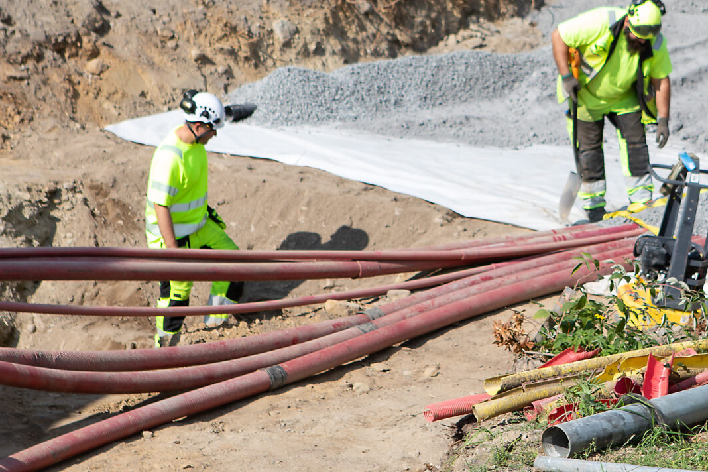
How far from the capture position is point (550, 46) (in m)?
28.2

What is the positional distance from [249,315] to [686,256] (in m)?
5.88

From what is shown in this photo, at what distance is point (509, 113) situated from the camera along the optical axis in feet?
81.9

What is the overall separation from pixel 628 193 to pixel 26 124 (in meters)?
6.77

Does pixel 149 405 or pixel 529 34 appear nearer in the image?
pixel 149 405

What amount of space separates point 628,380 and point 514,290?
3.88m

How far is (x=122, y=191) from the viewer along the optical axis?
855 inches

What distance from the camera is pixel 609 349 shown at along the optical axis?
42.9ft

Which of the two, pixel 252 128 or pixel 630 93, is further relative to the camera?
pixel 252 128

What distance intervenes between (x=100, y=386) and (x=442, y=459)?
68.8 inches

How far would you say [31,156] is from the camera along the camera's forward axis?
73.6ft

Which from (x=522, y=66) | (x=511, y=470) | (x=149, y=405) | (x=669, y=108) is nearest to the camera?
(x=511, y=470)

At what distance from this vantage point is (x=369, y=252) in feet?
51.8

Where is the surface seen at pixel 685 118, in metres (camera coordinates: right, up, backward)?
(2.98, 1.05, -23.90)

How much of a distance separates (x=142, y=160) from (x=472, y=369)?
809cm

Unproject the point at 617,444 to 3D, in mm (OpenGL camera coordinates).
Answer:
(1090, -864, -11050)

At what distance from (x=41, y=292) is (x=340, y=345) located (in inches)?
263

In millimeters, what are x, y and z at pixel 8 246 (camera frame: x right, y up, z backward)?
(-2537, -74, -19973)

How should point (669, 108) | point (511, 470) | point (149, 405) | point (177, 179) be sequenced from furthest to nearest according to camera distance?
point (669, 108)
point (177, 179)
point (149, 405)
point (511, 470)

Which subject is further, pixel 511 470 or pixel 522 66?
pixel 522 66

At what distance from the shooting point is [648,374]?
11775mm

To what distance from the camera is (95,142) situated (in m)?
22.8

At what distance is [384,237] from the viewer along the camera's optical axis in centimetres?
1987
